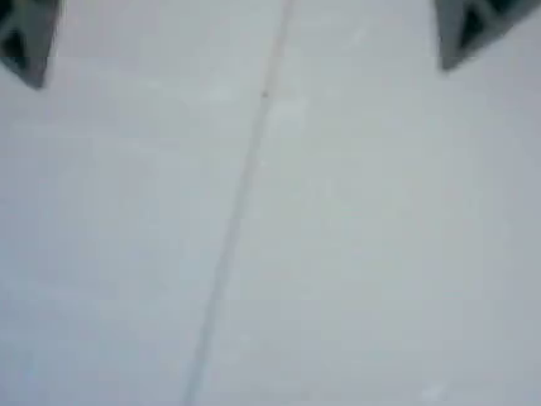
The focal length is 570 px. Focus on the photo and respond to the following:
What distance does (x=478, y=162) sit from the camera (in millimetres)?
328

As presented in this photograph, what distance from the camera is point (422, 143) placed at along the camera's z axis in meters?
0.325

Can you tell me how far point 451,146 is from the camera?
12.84 inches

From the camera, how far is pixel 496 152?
329 millimetres
